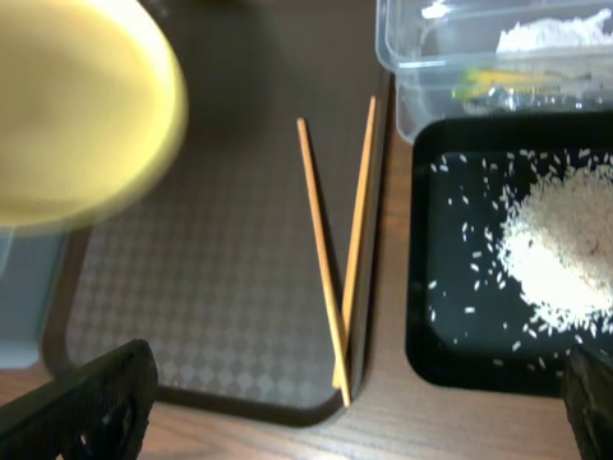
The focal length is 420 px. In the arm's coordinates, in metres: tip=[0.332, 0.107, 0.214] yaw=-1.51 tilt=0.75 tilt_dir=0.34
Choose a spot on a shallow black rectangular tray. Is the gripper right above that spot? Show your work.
Shallow black rectangular tray: pixel (457, 340)
Spot straight below the gripper: (429, 362)
Offset right in the image: about 0.020 m
Offset up in the image: about 0.015 m
Image right, in the arm's axes = (cos(yaw), sin(yaw)) = (cos(-1.51), sin(-1.51)) = (0.061, -0.998)
Image up, in the arm's axes = (-sin(yaw), cos(yaw)) = (0.998, 0.061)
Move = offset right * image right + offset up * image up = 0.020 * (0.061, -0.998) + 0.015 * (0.998, 0.061) = (0.016, -0.019) m
Goal = tip + move = (0.332, 0.107) + (0.016, -0.019) = (0.348, 0.088) m
Distance to move = sqrt(0.016^2 + (-0.019)^2) = 0.025 m
Lined up (within 0.02 m)? 0.025 >= 0.02, so no
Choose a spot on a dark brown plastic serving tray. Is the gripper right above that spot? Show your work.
Dark brown plastic serving tray: pixel (192, 276)
Spot straight below the gripper: (429, 362)
Offset right in the image: about -0.203 m
Offset up in the image: about 0.067 m
Image right, in the arm's axes = (cos(yaw), sin(yaw)) = (cos(-1.51), sin(-1.51)) = (0.061, -0.998)
Image up, in the arm's axes = (-sin(yaw), cos(yaw)) = (0.998, 0.061)
Move = offset right * image right + offset up * image up = -0.203 * (0.061, -0.998) + 0.067 * (0.998, 0.061) = (0.054, 0.207) m
Goal = tip + move = (0.332, 0.107) + (0.054, 0.207) = (0.386, 0.314) m
Distance to move = sqrt(0.054^2 + 0.207^2) = 0.214 m
Lined up (within 0.02 m)? 0.214 >= 0.02, so no
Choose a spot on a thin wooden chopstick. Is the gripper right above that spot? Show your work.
Thin wooden chopstick: pixel (333, 314)
Spot straight below the gripper: (429, 362)
Offset right in the image: about -0.070 m
Offset up in the image: about 0.033 m
Image right, in the arm's axes = (cos(yaw), sin(yaw)) = (cos(-1.51), sin(-1.51)) = (0.061, -0.998)
Image up, in the arm's axes = (-sin(yaw), cos(yaw)) = (0.998, 0.061)
Move = offset right * image right + offset up * image up = -0.070 * (0.061, -0.998) + 0.033 * (0.998, 0.061) = (0.029, 0.072) m
Goal = tip + move = (0.332, 0.107) + (0.029, 0.072) = (0.361, 0.179) m
Distance to move = sqrt(0.029^2 + 0.072^2) = 0.078 m
Lined up (within 0.02 m)? 0.078 >= 0.02, so no
